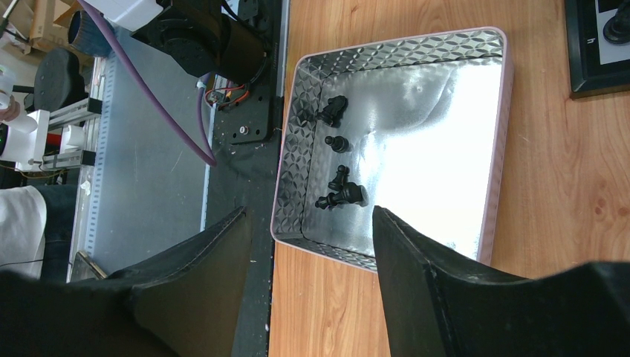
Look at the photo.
If the left and right halves of the photo were swapped, would the part of the silver tray at column 425, row 85 end up in the left half?
a) no b) yes
b

A card covers exactly one half of the image, left or right. Which half must it be if the part of the silver tray at column 425, row 85 is hidden?
a) right b) left
a

